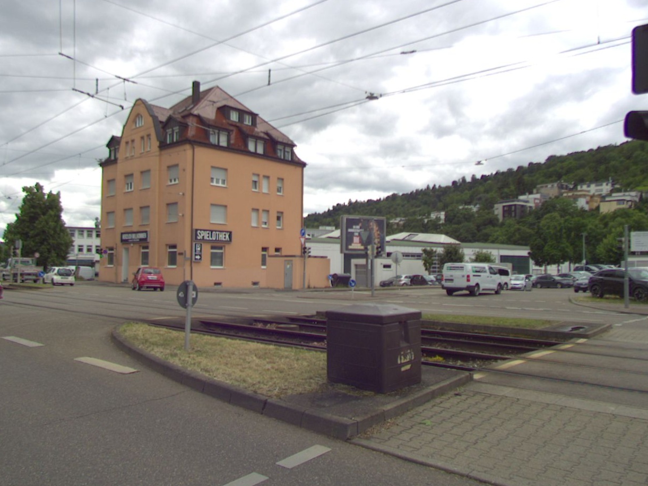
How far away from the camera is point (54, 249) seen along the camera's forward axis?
73315 millimetres

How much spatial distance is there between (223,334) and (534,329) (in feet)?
23.4

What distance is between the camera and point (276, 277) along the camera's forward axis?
3971cm

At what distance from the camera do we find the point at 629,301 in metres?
26.4

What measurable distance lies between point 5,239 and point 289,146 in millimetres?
46659

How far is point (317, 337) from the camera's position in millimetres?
12648

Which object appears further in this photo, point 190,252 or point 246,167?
point 246,167

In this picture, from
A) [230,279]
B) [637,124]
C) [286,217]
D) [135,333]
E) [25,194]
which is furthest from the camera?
[25,194]

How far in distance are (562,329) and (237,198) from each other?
3718 cm

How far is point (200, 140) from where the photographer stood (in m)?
43.9

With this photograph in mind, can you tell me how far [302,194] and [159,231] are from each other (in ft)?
49.6

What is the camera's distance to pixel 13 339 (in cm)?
929

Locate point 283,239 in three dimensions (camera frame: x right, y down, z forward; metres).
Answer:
(-4.07, -0.39, 50.96)

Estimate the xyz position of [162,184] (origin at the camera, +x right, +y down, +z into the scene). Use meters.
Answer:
(-14.08, -4.94, 44.80)

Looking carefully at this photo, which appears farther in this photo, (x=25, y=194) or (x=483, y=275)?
(x=25, y=194)

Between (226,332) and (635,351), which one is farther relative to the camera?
(226,332)

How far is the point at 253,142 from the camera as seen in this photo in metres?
48.5

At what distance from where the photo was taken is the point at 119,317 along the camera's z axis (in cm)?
1379

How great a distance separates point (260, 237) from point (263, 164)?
669cm

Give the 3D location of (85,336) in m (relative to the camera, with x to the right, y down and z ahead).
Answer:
(-4.61, 1.75, 9.86)

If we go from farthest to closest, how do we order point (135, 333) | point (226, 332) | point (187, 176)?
point (187, 176), point (226, 332), point (135, 333)

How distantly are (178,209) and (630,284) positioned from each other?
31.9 m

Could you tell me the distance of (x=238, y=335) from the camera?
12.1 meters
